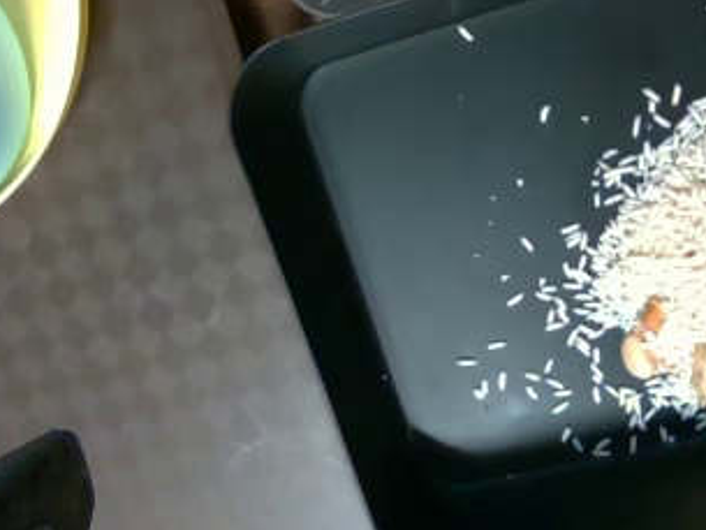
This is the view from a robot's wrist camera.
<question>distance from camera to the point at 461,394? A rough figure will do. Say it as you would aloud.</question>
<answer>twenty-eight centimetres</answer>
<question>Roughly how far is the point at 353,281 from the point at 461,394 in the actual scene? A rough figure will do. Say it as you would aloud.</question>
<answer>six centimetres</answer>
<question>Give me the range from the camera to the point at 403,116. A rough figure will do. Say it as you would aloud.</question>
<answer>twenty-five centimetres</answer>
<question>Which is closest to the camera between the point at 269,246 and the point at 184,392?</question>
<answer>the point at 269,246</answer>
<question>Where along the depth axis is the point at 353,281, counting from the camera? A rough figure will do. Say it as you would aloud.</question>
<answer>twenty-seven centimetres</answer>
